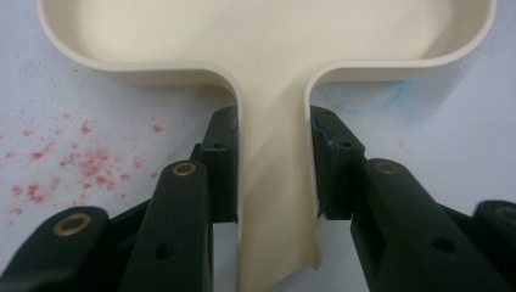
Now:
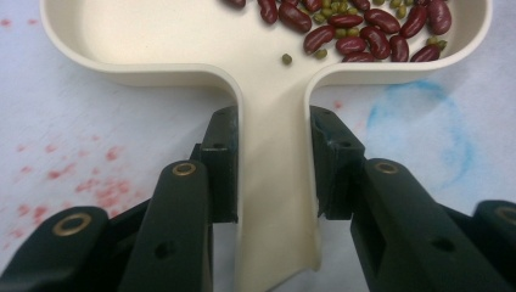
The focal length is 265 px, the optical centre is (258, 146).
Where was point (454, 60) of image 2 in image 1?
moved
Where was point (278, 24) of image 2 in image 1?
out of view
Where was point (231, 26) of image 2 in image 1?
out of view
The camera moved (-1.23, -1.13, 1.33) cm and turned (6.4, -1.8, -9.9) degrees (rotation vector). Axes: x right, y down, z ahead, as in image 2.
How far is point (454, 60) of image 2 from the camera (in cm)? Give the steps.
In image 1: it moved, so can't triangulate
Depth by eye ≈ 9.0 cm
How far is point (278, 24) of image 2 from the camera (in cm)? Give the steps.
In image 1: out of view, so can't triangulate
Depth by eye ≈ 11.1 cm
